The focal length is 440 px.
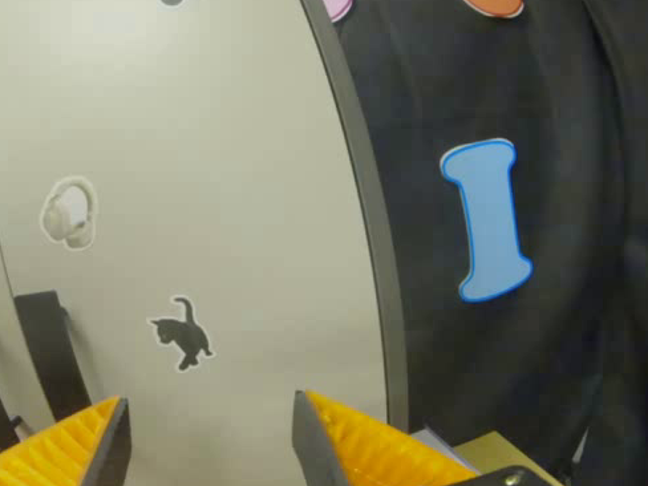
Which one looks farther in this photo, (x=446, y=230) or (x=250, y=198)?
(x=446, y=230)

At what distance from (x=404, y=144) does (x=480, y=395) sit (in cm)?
53.6

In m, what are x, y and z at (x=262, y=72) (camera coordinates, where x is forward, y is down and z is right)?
(0.261, -0.128, -0.036)

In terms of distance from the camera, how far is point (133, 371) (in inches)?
10.19

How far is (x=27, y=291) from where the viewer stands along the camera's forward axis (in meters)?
0.237

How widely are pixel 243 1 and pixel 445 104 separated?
18.97 inches

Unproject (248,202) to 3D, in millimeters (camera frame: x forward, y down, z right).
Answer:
(265, -29, -47)

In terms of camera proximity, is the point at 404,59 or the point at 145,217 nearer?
the point at 145,217

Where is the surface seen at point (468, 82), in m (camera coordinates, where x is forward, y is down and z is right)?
(0.655, -0.294, 0.262)

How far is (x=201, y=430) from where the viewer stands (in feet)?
0.899

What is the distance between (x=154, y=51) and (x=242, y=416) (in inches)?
11.67

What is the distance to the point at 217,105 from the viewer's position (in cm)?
25.6

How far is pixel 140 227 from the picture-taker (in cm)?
25.1

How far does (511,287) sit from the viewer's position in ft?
2.297

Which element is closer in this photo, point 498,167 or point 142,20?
point 142,20

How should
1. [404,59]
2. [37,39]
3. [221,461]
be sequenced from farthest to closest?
[404,59], [221,461], [37,39]

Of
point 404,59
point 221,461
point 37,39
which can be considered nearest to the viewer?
point 37,39

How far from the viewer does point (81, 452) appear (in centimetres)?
9.1

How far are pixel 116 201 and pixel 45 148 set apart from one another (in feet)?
0.220

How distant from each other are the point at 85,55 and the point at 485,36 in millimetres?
679

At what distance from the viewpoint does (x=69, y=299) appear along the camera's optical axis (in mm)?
245

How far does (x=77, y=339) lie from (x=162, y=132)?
17.1 centimetres

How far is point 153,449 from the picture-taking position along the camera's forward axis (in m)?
0.268
